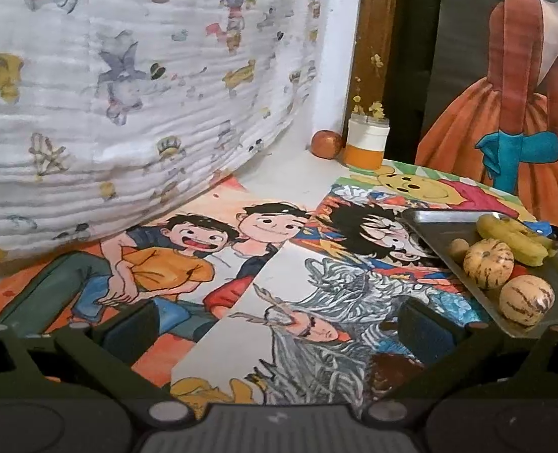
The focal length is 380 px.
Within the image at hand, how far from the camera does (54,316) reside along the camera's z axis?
0.704ft

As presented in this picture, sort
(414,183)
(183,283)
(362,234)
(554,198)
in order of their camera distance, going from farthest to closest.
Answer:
1. (554,198)
2. (414,183)
3. (362,234)
4. (183,283)

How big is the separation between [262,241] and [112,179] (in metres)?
0.17

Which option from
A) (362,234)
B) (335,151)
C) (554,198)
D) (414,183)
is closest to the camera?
(362,234)

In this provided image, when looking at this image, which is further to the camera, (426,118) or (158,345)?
(426,118)

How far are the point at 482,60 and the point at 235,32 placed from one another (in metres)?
0.75

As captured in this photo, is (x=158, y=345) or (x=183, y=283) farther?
(x=183, y=283)

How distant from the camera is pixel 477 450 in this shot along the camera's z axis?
0.141 feet

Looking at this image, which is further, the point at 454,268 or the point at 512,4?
the point at 512,4

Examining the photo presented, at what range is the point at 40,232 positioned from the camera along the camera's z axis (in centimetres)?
23.1

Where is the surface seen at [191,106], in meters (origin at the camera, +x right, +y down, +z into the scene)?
(-0.085, -0.116, 0.345)

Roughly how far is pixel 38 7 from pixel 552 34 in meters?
1.08

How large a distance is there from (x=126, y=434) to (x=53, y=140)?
0.751 feet

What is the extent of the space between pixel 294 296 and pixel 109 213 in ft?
0.54

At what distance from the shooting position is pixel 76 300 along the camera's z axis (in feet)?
0.77

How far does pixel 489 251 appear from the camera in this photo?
328mm

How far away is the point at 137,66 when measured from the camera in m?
0.26

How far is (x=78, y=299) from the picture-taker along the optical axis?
238 mm

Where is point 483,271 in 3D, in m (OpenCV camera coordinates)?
(0.197, 0.045, 0.321)

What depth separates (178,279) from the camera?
0.29m

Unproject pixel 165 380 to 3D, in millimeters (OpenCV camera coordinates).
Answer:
(-63, 86, 191)

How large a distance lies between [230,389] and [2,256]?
175 mm

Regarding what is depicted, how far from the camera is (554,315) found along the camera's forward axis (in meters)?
0.29
